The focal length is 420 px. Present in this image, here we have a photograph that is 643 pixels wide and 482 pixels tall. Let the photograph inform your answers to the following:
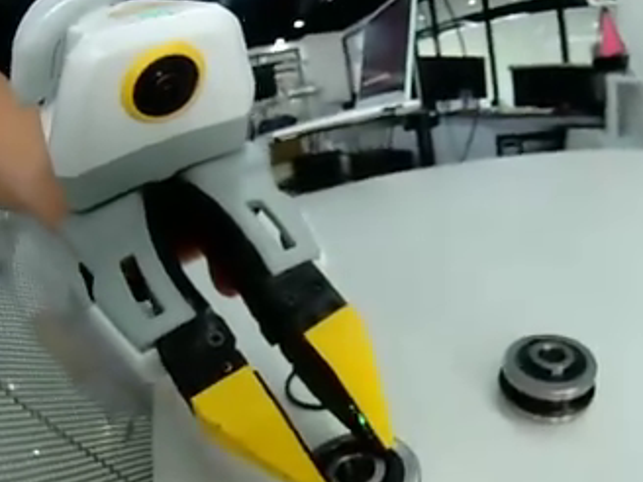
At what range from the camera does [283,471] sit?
0.10 m

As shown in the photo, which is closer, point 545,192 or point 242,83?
point 242,83

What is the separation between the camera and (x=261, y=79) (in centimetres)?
349.7

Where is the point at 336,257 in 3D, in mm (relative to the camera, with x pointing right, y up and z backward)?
(12, -14, -347)

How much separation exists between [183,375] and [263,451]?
3.2cm

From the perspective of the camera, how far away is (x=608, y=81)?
1306mm

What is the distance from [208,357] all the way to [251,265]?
0.123 feet

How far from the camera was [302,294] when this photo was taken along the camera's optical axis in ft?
0.44

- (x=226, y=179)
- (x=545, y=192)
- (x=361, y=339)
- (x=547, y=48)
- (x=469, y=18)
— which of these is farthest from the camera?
(x=469, y=18)

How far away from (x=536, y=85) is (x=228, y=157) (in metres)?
3.45

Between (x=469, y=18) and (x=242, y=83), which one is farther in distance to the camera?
(x=469, y=18)

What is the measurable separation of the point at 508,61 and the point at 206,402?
14.176 ft

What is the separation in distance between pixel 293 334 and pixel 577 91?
10.394ft

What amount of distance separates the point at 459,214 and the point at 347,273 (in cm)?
16.7

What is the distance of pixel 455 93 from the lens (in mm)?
2484

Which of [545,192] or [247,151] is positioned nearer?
[247,151]

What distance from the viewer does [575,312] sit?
204 millimetres

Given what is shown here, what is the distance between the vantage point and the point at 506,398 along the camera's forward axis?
153 mm

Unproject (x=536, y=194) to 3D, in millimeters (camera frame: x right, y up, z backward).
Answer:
(256, 66, -456)

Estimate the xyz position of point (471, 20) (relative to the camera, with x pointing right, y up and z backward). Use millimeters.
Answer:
(1463, 2449, -3792)

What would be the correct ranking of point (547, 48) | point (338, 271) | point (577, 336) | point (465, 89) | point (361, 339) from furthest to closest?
1. point (547, 48)
2. point (465, 89)
3. point (338, 271)
4. point (577, 336)
5. point (361, 339)

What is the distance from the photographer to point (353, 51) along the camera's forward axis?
4.75 m

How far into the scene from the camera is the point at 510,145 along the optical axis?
196.6cm
